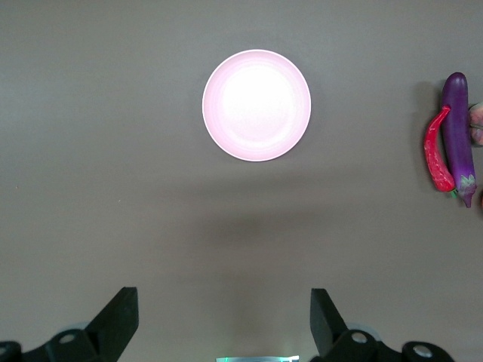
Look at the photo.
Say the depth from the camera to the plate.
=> 21.2 inches
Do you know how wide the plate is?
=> 7.7 inches
